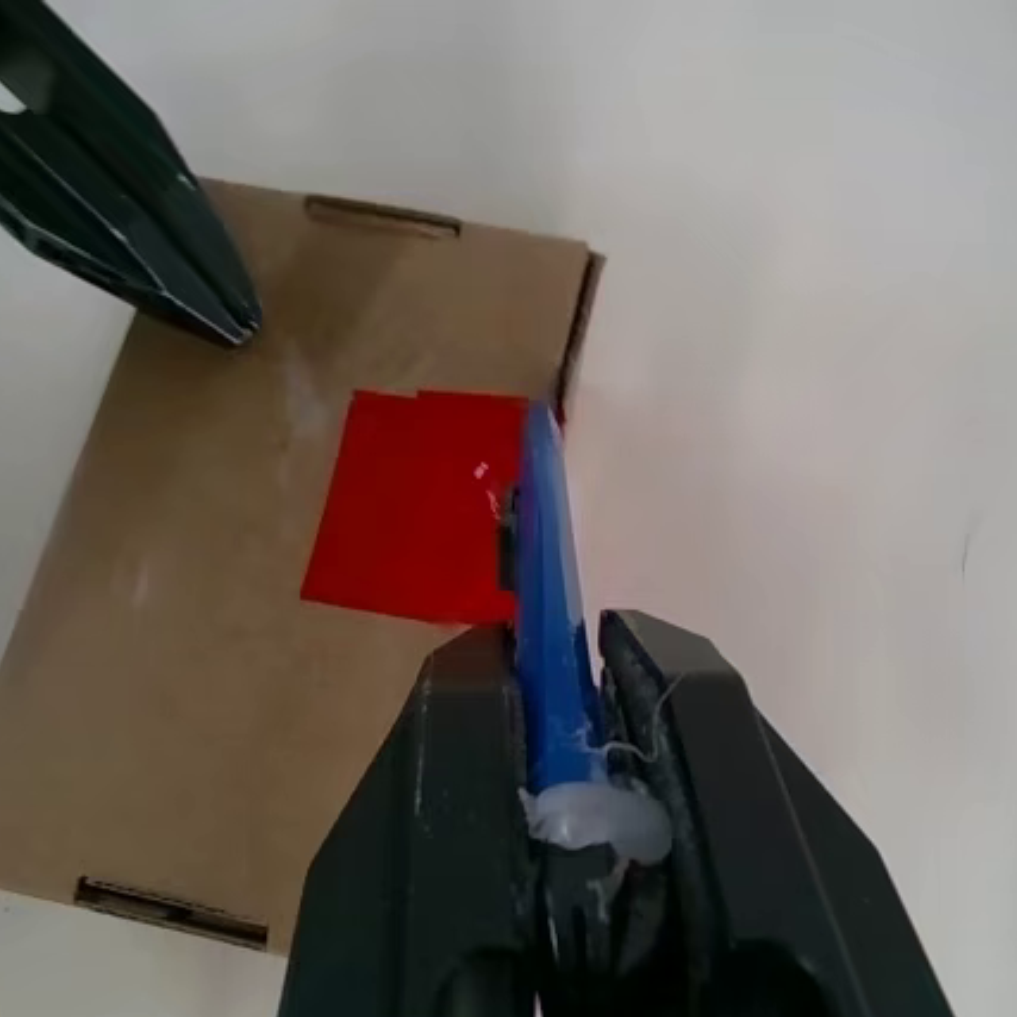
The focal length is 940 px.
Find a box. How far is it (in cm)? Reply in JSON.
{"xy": [182, 725], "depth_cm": 16.1}
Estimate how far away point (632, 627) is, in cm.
8.7
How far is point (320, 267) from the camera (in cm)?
18.9
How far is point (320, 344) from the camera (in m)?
0.185
